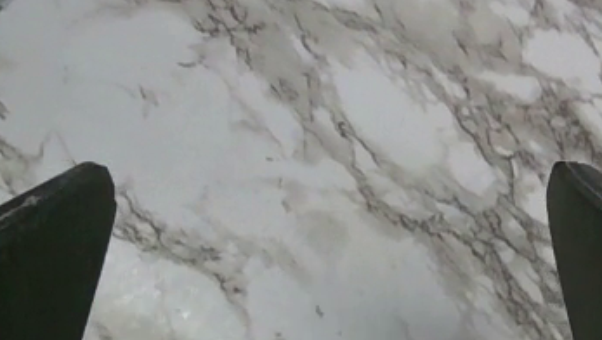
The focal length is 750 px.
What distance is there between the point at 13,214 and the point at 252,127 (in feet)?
0.926

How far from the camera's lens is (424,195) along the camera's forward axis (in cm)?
40.4

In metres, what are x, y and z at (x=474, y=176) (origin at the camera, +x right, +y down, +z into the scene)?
(0.097, 0.003, 0.413)

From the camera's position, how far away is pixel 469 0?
0.449m

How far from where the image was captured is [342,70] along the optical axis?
0.417 meters

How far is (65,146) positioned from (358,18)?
0.174m

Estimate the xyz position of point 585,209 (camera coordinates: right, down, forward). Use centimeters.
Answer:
(4.8, 0.7, 12.4)

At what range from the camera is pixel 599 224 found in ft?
0.385

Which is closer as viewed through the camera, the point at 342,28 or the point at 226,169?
the point at 226,169

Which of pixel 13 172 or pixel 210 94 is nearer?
pixel 13 172

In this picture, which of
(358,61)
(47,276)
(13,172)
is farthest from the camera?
(358,61)

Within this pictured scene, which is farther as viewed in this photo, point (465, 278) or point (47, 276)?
point (465, 278)

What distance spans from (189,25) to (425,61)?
135 mm

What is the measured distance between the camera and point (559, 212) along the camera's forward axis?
0.463ft

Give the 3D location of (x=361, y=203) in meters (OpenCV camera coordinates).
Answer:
(0.033, 0.017, 0.395)

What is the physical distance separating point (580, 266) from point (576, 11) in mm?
378

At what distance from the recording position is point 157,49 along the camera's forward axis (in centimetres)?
40.0

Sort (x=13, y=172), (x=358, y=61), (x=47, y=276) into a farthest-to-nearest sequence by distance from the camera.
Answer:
(x=358, y=61), (x=13, y=172), (x=47, y=276)

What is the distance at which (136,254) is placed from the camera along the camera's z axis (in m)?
0.367

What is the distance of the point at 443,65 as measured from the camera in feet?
1.415

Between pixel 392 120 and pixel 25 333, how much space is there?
0.315 metres

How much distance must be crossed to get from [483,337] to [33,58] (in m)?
0.267

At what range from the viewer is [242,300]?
36.9 centimetres
